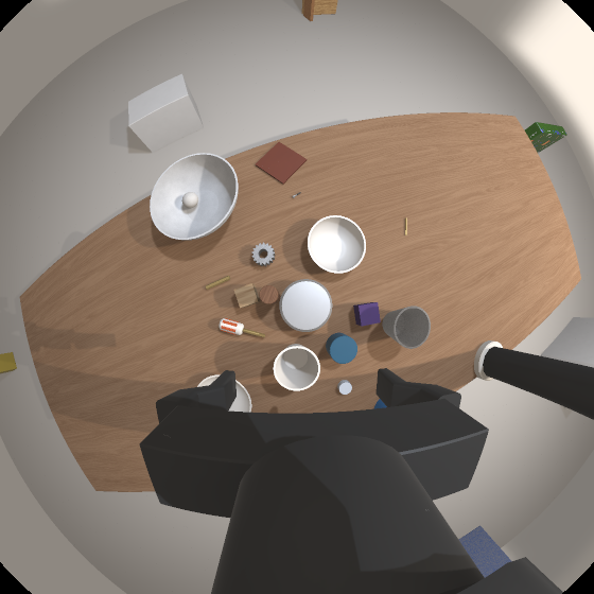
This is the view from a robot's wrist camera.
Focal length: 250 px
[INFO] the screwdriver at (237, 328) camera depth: 40.1 centimeters.
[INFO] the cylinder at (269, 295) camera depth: 36.0 centimeters.
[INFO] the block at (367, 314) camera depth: 39.4 centimeters.
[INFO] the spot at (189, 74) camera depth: 131.9 centimeters.
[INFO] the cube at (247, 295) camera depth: 39.2 centimeters.
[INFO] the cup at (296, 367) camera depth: 41.9 centimeters.
